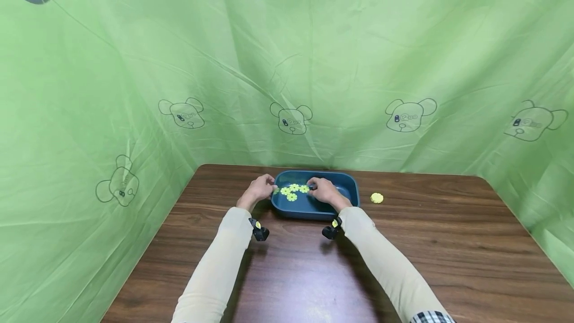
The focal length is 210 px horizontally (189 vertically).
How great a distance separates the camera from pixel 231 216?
1.405ft

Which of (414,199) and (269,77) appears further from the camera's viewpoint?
(414,199)

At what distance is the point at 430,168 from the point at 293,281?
58.0cm

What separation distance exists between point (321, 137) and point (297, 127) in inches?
2.99

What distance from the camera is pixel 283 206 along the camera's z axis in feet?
2.05

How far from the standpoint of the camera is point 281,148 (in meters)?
0.69

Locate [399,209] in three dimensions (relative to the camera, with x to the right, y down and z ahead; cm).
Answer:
(32.0, 15.4, 60.0)

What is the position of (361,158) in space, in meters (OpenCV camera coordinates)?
(0.248, -0.010, 0.707)

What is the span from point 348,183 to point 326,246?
0.21 m

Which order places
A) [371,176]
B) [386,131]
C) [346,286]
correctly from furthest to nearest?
[371,176] > [386,131] > [346,286]

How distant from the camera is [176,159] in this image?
0.69m

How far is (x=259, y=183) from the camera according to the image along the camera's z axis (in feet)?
1.79

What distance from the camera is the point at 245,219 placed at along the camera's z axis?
43.4 cm

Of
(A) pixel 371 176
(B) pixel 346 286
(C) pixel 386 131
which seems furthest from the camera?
(A) pixel 371 176

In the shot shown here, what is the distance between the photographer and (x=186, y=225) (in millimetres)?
599

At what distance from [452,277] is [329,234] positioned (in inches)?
11.10

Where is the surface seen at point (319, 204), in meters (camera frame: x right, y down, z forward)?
(0.093, 0.146, 0.631)

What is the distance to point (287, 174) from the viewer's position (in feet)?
2.42

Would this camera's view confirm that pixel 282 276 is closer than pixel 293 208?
Yes

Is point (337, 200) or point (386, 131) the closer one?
point (337, 200)

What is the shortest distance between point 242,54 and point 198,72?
5.12 inches

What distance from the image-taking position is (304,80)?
1.629ft

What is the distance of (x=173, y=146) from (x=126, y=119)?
8.64 inches
